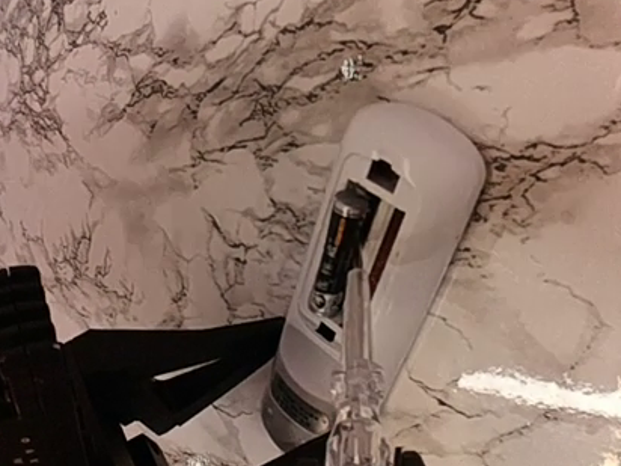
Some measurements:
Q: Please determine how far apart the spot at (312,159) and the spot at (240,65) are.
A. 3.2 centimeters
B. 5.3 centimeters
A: B
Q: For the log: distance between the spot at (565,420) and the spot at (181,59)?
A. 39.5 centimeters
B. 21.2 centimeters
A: B
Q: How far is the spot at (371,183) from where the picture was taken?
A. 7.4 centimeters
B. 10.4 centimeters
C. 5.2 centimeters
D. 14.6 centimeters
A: D
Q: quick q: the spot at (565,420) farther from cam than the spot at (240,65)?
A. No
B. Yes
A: A
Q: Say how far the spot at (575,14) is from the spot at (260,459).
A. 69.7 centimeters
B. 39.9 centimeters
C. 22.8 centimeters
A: C
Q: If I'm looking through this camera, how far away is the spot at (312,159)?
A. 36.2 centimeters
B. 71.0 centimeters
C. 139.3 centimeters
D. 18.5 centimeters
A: D
